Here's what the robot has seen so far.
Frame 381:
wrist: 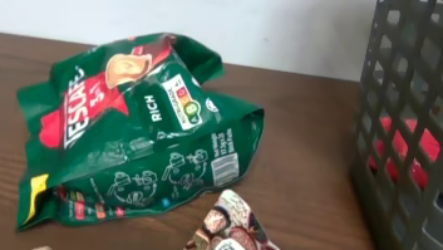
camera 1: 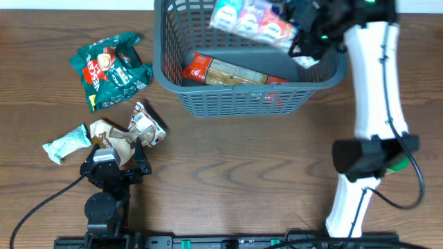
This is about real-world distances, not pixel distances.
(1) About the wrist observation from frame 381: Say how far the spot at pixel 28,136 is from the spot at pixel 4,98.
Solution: about 91 mm
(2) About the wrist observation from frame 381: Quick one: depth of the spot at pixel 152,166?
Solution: about 309 mm
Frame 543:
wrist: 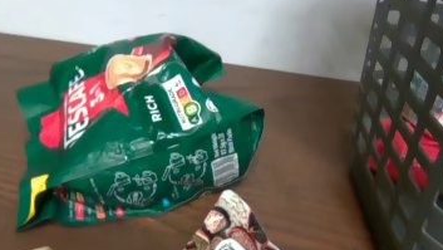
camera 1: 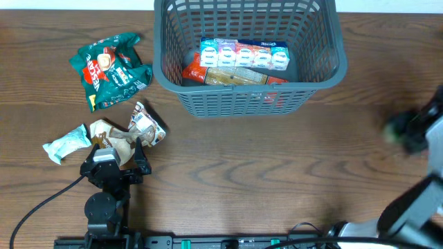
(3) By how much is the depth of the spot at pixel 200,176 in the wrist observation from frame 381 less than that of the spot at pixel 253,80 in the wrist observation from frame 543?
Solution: 255 mm
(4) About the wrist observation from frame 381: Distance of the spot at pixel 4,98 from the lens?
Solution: about 466 mm
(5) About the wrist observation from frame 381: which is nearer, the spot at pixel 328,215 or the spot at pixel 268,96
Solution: the spot at pixel 328,215
